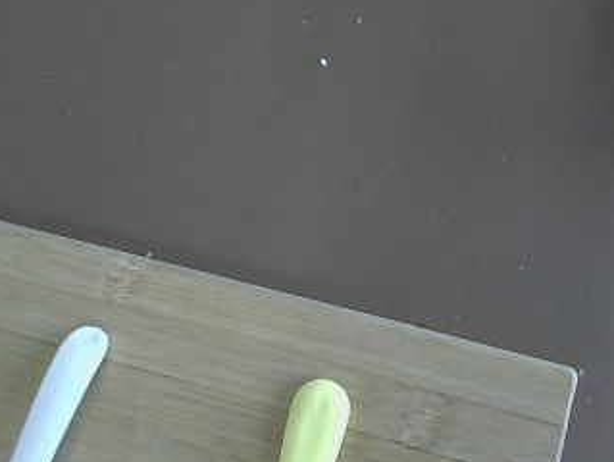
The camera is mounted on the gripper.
(1) Calculate the distance from the surface at (x=220, y=387) to the surface at (x=143, y=426).
Solution: 3.5 cm
(2) Tell me the distance between the camera and the surface at (x=270, y=89).
Solution: 38.3 cm
(3) Determine whether the surface at (x=143, y=426) is positioned at a distance of less than 80 cm from the camera. (Y/N)
Solution: Y
(4) How far is the surface at (x=460, y=283) located from the surface at (x=270, y=89)?
Solution: 11.6 cm
(5) Estimate the distance from the camera to the surface at (x=401, y=120).
Solution: 36.5 cm
(6) What distance separates the surface at (x=220, y=387) from the camera?
Solution: 36.4 cm
(7) Give the depth of the surface at (x=460, y=283) relative to the camera.
Solution: 35.5 cm
(8) The surface at (x=241, y=366) — depth?
Solution: 36.2 cm
